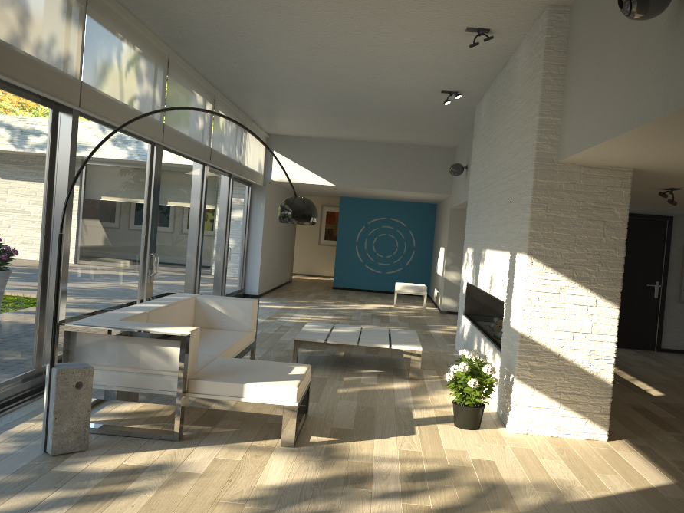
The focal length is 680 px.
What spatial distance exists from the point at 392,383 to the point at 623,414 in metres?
1.99

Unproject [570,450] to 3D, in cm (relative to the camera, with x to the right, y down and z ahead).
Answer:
(154, 130, 453)

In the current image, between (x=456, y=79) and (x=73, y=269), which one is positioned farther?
(x=456, y=79)

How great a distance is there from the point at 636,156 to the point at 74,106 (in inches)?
152

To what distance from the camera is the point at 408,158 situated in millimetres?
12483

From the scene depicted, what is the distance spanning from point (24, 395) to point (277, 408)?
1.96 meters

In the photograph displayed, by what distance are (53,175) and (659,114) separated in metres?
4.08

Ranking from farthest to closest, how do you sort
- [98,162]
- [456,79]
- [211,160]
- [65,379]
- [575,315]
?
[211,160] > [456,79] > [98,162] > [575,315] > [65,379]

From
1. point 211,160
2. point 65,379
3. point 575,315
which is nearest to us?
point 65,379

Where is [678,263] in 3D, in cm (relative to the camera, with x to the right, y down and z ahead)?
(481, 10, 960)

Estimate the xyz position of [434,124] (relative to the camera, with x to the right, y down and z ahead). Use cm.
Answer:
(137, -196, 1006)

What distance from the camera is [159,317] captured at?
5.22m

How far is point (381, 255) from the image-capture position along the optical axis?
16.0m

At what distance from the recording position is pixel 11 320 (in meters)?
4.67

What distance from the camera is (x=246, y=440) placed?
4.24 metres

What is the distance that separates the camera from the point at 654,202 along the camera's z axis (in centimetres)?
752

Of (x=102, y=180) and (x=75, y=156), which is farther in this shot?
(x=102, y=180)

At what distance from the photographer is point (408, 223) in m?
15.9

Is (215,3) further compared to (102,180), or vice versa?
(102,180)

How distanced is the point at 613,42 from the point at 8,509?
3816 millimetres

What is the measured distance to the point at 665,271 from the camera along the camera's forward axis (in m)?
9.60

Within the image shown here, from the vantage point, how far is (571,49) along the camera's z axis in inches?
182

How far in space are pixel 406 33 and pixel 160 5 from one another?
2027mm
